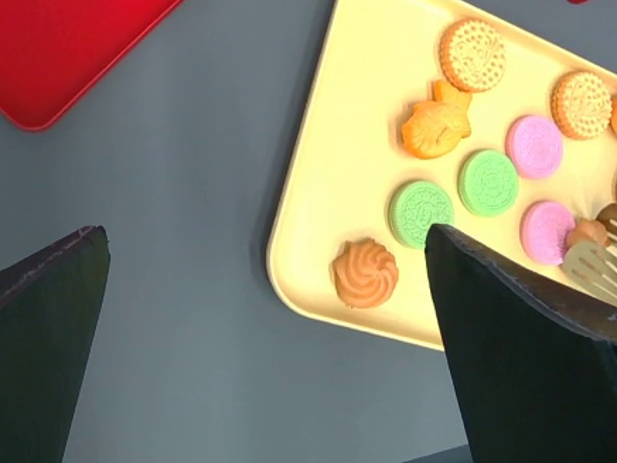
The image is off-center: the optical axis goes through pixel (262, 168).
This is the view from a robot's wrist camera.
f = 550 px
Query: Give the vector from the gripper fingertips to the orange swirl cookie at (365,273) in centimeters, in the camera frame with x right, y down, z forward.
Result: (6.1, 4.4, 18.0)
